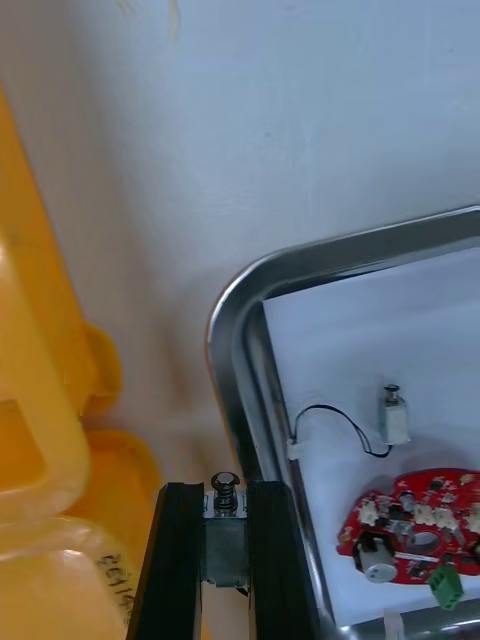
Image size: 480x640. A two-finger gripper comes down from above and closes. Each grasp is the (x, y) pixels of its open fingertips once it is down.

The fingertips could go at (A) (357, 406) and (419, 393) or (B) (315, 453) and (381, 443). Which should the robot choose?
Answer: A

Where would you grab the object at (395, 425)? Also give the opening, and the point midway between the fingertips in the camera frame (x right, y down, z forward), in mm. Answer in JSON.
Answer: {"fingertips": [[355, 413], [423, 405]], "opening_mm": 33, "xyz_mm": [78, 49, 191]}

